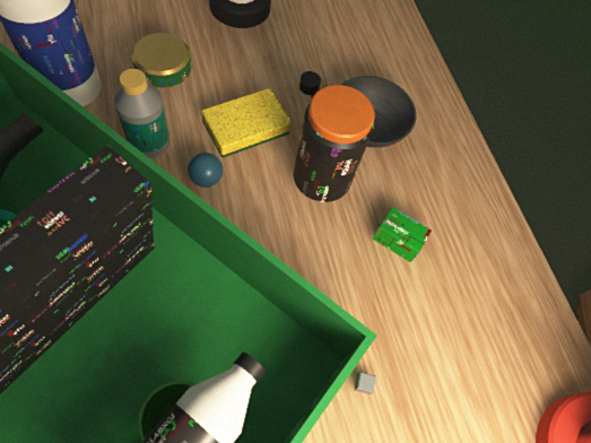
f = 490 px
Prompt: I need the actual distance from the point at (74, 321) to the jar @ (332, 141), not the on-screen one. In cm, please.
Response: 36.3 cm

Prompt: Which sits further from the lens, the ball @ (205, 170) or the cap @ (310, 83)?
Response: the cap

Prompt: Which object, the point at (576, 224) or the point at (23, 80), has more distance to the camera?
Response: the point at (576, 224)

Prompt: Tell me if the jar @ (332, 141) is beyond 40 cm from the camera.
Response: yes

